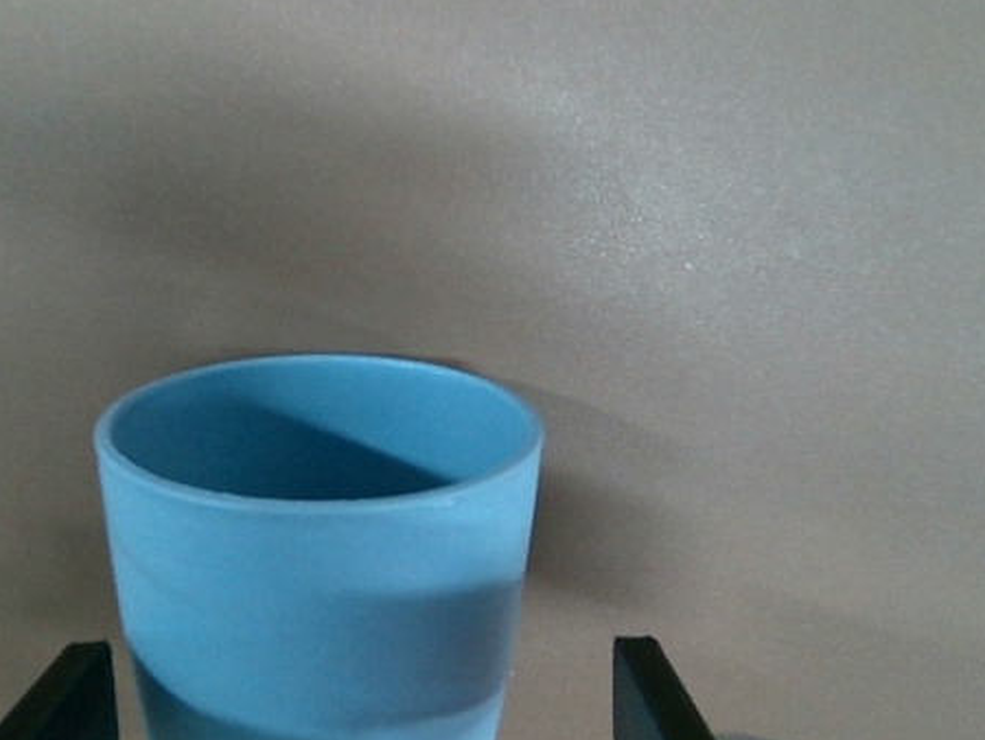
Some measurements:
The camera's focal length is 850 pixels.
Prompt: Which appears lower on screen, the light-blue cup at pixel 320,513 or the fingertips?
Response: the fingertips

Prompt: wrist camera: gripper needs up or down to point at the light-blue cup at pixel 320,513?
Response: up

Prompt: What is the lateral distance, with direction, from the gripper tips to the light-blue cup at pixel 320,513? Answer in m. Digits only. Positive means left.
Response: +0.004

